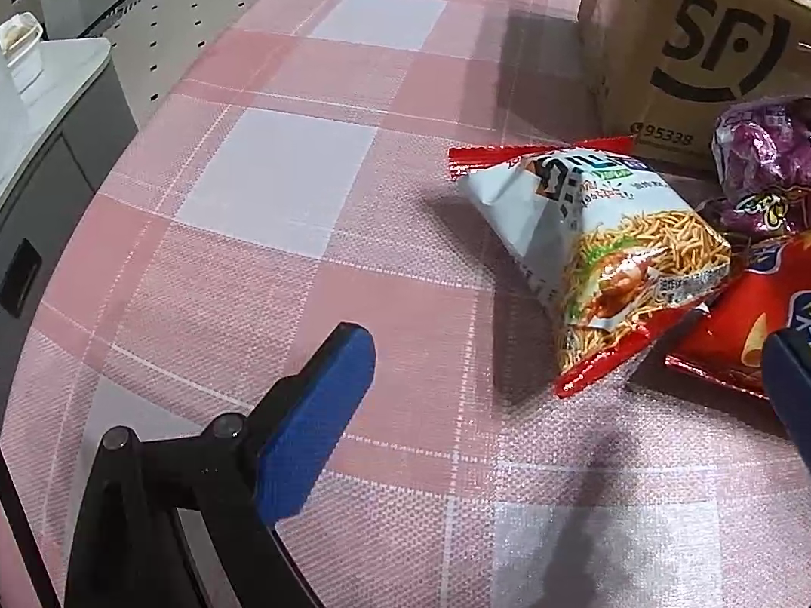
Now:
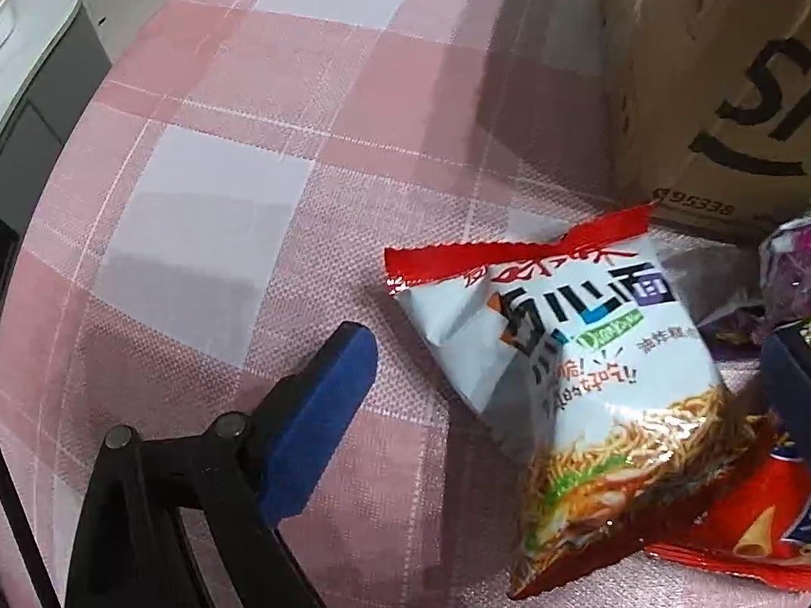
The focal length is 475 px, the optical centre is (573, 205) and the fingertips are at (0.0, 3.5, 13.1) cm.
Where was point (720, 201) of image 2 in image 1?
[681, 131]
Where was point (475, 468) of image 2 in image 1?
[517, 326]
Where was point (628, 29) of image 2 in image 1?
[601, 34]
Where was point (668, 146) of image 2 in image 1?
[635, 91]
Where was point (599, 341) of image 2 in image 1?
[605, 176]
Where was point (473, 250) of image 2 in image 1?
[510, 149]
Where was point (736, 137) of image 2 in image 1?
[679, 71]
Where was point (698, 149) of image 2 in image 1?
[656, 84]
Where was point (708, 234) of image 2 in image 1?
[682, 170]
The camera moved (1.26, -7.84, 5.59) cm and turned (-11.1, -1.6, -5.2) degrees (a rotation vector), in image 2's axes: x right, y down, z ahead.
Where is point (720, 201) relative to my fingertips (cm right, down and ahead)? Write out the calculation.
Match in image 1: (681, 131)
Lens distortion: small
With the camera's turn undone = (681, 131) rotated by (11.1, 1.6, 5.2) degrees = (712, 43)
Disparity in y = 43 - 201 = -158 px
Pixels from centre = 43 - 205 = -162 px
Depth = (focal length * move down - pixels from centre * move ahead) / disparity = (475 * (-7.84) - (-162) * 5.59) / (-158) = (-3724 - (-905.58)) / (-158) = -2818.42 / (-158) = 17.8 cm
Right of the camera ≈ 5.7 cm
Down from the camera ≈ -0.2 cm
From the fingertips = (right, down, depth) - fingertips = (5.7, -0.2, 17.8) - (0.0, 3.5, 13.1) = (5.7, -3.7, 4.7) cm
Between the fingers? no
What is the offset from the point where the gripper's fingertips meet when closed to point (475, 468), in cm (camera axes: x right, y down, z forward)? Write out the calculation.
Match in image 1: (517, 326)
Lens distortion: too large to triangulate
Depth by eye ≈ 13.6 cm
Right of the camera ≈ -3.2 cm
Down from the camera ≈ 8.7 cm
From the fingertips = (right, down, depth) - fingertips = (-3.2, 8.7, 13.6) - (0.0, 3.5, 13.1) = (-3.2, 5.2, 0.5) cm
Between the fingers? no
